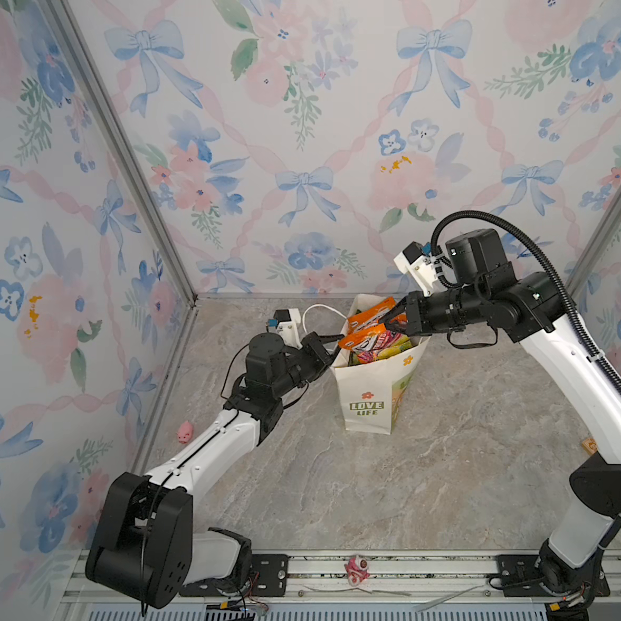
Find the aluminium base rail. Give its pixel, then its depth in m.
(407, 592), 0.740 m
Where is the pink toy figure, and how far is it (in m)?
(356, 568), 0.720 m
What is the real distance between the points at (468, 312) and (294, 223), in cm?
67.5
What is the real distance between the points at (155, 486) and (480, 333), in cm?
93.3
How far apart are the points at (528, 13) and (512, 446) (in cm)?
88.4
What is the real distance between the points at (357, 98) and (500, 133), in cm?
33.4
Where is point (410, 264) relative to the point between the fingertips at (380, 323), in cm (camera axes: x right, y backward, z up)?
4.3, 5.5, 9.1
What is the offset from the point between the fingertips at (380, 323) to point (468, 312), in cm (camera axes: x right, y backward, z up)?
11.6, 11.7, 1.2
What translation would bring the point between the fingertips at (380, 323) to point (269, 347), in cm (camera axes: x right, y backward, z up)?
-18.3, 3.4, -4.0
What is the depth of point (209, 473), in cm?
50.0
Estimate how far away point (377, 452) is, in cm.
91.8
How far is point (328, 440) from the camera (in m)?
0.934
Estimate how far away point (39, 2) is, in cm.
68.1
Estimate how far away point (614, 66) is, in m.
0.791
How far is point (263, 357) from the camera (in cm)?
62.0
